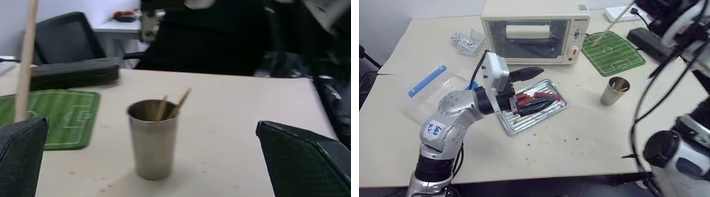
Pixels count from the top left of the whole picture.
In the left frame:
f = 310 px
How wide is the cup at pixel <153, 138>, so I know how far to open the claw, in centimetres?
roughly 5.1 cm
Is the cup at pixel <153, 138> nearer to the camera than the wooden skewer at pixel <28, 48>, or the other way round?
the wooden skewer
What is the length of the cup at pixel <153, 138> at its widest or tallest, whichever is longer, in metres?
roughly 0.099 m
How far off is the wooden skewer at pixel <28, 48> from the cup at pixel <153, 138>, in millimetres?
roughly 202 mm
